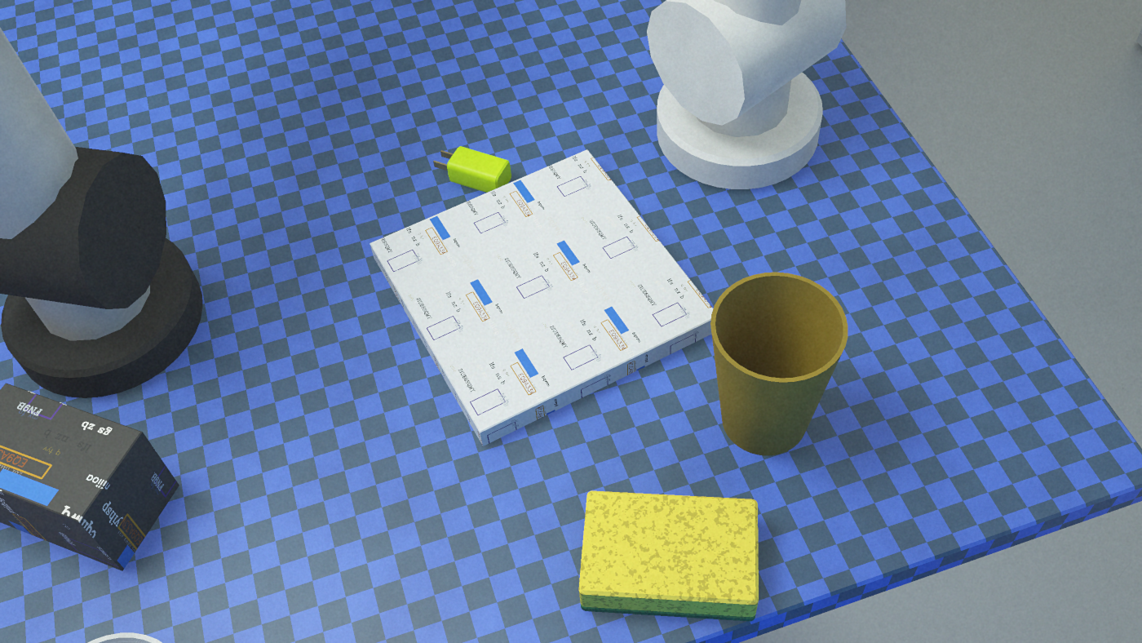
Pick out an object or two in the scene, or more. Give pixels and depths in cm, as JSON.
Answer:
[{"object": "box", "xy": [540, 294], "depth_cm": 86.0}]

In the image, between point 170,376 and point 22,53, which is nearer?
point 170,376

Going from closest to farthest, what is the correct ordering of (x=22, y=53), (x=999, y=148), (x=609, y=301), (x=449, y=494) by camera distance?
(x=449, y=494)
(x=609, y=301)
(x=22, y=53)
(x=999, y=148)

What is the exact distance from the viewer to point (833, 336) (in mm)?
737

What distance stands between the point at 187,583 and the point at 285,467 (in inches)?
3.94

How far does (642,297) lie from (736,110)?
0.157 m

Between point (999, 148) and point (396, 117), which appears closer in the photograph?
point (396, 117)

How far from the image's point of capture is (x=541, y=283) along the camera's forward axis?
0.866m

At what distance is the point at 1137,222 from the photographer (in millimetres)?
1914

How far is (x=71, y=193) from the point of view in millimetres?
737

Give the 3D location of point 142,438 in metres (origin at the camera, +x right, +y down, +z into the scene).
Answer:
(-0.278, 0.076, 0.745)

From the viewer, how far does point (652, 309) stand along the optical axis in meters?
0.846

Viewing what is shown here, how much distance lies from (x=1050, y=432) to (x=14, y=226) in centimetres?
70.2

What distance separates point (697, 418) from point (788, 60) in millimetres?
275

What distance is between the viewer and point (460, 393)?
81.2 cm

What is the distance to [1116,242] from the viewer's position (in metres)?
1.891

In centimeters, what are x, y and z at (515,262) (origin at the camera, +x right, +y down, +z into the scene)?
(-4.2, -4.5, 88.0)

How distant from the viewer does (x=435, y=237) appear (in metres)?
0.899
